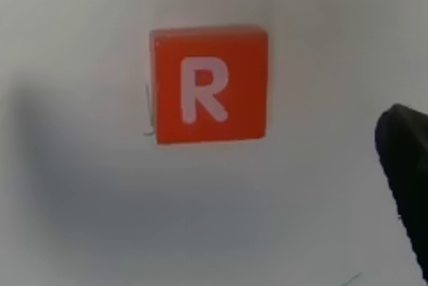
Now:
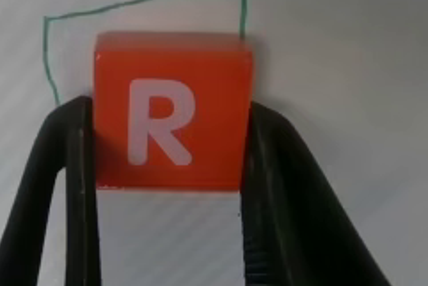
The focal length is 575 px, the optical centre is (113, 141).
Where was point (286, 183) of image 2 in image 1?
on the gripper
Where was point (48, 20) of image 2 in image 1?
out of view
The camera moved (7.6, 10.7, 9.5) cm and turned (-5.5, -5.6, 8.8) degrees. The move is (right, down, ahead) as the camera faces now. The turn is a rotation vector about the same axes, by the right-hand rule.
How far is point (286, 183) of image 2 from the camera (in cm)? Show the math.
Same point in image 1: it moves with the camera, so can't triangulate
Depth ≈ 10.1 cm
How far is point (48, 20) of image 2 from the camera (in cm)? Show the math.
Same point in image 1: out of view, so can't triangulate
Depth ≈ 11.9 cm
